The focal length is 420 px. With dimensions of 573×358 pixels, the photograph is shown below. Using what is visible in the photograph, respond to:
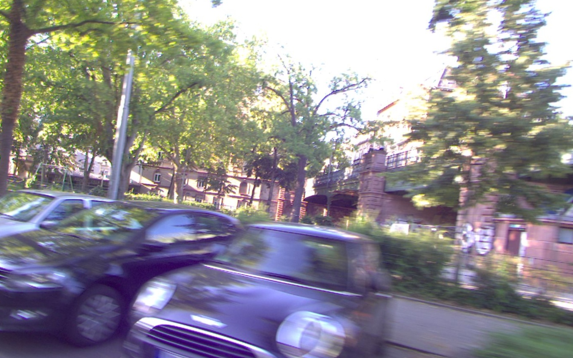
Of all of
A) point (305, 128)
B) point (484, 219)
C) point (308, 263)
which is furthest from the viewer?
point (305, 128)

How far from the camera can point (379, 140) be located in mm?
32500

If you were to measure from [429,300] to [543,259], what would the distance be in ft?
33.2

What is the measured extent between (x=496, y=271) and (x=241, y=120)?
29.9m

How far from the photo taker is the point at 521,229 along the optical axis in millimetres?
18638

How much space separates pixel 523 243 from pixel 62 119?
2225 centimetres

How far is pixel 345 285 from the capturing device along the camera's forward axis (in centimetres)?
394

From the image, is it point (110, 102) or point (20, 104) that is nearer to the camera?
point (20, 104)

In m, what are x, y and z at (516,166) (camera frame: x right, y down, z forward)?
(5.26, -0.26, 10.16)

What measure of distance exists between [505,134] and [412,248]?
324 centimetres

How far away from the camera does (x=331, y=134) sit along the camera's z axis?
1545 inches

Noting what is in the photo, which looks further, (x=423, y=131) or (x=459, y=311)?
(x=423, y=131)

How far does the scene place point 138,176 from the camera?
6608 cm

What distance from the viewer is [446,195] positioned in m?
11.7

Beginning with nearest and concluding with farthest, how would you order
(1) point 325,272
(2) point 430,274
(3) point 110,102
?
(1) point 325,272 → (2) point 430,274 → (3) point 110,102

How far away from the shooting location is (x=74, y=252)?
155 inches

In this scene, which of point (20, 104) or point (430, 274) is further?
point (430, 274)

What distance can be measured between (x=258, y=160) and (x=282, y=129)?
16.7m

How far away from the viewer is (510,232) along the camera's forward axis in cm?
1927

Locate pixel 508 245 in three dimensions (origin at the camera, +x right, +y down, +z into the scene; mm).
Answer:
(9852, 2882, 19312)

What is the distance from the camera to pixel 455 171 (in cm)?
1071

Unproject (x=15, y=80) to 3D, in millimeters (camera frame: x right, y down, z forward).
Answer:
(-5593, -1962, 8464)

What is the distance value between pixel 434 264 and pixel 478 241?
11.5 metres
